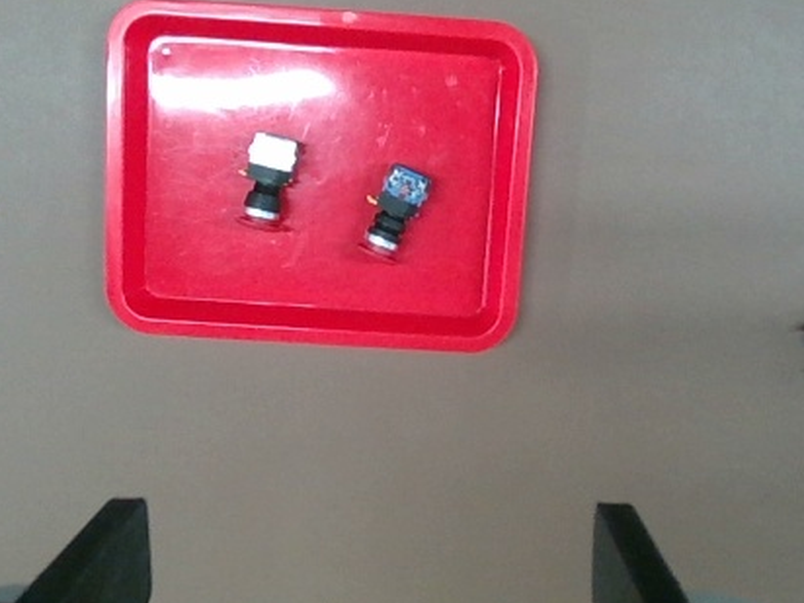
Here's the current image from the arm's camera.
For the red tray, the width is 0.33 m.
